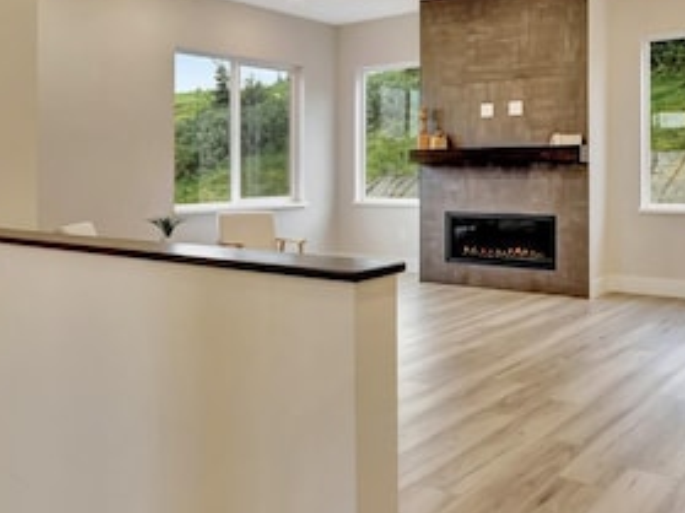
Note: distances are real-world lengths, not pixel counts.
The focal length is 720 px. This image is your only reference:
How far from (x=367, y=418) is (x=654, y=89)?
6252 millimetres

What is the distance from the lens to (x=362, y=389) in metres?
1.26

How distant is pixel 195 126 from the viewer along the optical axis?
7.00m

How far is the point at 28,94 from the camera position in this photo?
2.44 meters

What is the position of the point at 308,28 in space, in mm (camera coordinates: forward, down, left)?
(8028, -2658, 409)

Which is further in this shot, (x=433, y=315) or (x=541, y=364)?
(x=433, y=315)

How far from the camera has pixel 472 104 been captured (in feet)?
23.0

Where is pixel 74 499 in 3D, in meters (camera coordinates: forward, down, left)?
(1.80, 0.58, 0.65)

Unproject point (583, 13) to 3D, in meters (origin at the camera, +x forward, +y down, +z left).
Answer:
(6.22, -2.18, -2.13)

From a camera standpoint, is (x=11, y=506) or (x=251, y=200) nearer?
(x=11, y=506)

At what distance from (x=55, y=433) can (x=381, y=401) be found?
0.95 m

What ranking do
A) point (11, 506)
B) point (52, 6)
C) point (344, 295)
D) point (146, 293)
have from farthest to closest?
point (52, 6) → point (11, 506) → point (146, 293) → point (344, 295)

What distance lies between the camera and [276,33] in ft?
25.0

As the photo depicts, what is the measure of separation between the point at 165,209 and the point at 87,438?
5.08 metres

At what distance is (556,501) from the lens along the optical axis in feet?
8.77

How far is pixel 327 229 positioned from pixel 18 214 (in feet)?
20.3

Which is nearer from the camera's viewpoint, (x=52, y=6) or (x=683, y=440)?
(x=683, y=440)

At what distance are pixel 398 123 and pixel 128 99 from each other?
10.8ft

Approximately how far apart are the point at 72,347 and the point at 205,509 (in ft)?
1.73

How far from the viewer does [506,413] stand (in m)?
3.56

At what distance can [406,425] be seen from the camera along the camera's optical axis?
3.41 m

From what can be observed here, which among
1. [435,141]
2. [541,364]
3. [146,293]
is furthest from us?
[435,141]

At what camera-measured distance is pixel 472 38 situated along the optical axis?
6.91 metres
